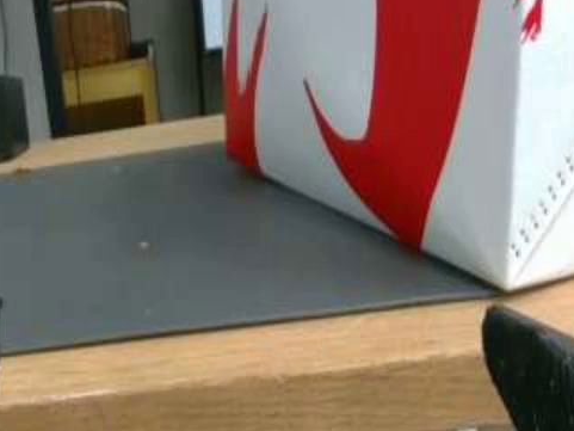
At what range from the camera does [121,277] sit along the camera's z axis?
27.7 cm

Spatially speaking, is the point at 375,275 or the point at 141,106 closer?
the point at 375,275

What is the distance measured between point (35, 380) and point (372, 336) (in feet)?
0.395

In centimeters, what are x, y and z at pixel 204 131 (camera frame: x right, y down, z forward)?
(-9.9, -7.4, 69.6)

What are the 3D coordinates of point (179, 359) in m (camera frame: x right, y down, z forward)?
(-0.038, 0.039, 0.201)

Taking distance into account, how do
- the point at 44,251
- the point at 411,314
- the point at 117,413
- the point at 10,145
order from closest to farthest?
the point at 117,413 → the point at 411,314 → the point at 44,251 → the point at 10,145

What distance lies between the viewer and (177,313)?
23.4 centimetres

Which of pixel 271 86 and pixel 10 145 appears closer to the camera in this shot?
pixel 271 86

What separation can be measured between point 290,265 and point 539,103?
0.111 metres

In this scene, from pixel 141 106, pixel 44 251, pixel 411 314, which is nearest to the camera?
pixel 411 314

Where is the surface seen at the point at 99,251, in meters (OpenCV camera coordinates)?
(-0.105, 0.015, 0.316)

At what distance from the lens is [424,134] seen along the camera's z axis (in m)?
0.246

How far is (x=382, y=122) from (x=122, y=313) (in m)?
0.129

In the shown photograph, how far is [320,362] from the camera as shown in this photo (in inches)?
7.62

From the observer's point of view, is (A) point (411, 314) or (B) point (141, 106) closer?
(A) point (411, 314)

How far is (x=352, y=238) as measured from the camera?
298 mm

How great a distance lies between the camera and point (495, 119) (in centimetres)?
21.5

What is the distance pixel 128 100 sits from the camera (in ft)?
7.718

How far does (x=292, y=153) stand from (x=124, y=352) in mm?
173

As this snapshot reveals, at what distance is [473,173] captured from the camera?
0.226 m

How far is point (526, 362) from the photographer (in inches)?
4.44

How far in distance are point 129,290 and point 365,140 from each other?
121 mm

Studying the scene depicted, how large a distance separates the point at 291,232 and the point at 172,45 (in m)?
2.475
